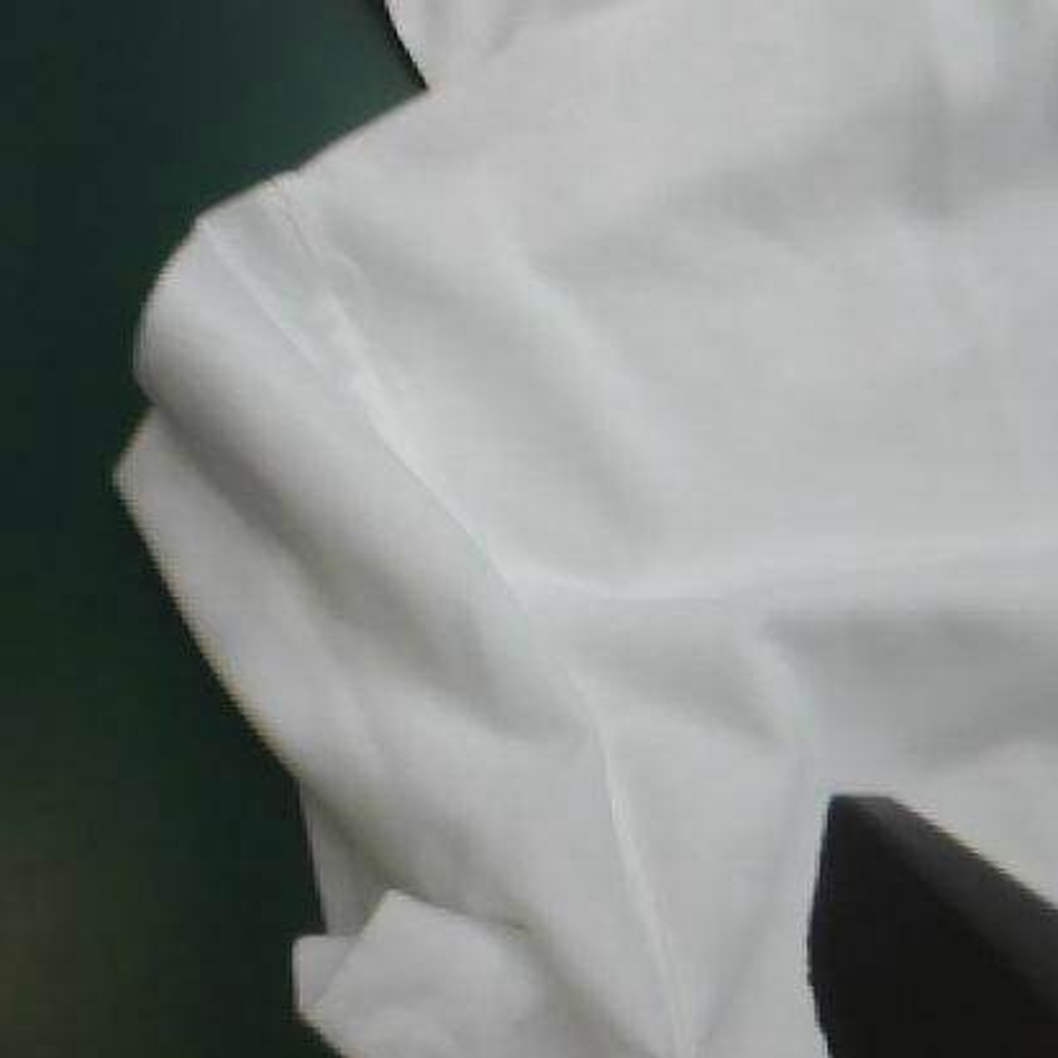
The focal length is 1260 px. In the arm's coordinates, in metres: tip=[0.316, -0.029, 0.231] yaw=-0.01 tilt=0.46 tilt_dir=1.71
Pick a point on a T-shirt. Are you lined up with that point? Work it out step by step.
T-shirt: pixel (662, 641)
Going straight down, the gripper lands at: (452, 769)
Gap right in the image ≈ 0.043 m
Gap up in the image ≈ 0.023 m
Image right, in the arm's axes = (cos(yaw), sin(yaw)) = (cos(-0.01), sin(-0.01)) = (1.000, -0.010)
Image up, in the arm's axes = (-sin(yaw), cos(yaw)) = (0.010, 1.000)
Move = gap right × image right + gap up × image up = 0.043 × (1.000, -0.010) + 0.023 × (0.010, 1.000) = (0.043, 0.023) m
Goal = tip + move = (0.316, -0.029) + (0.043, 0.023) = (0.359, -0.006) m
Length of the move = √(0.043² + 0.023²) = 0.049 m
Lined up (within 0.02 m)? 0.049 ≥ 0.02, so no
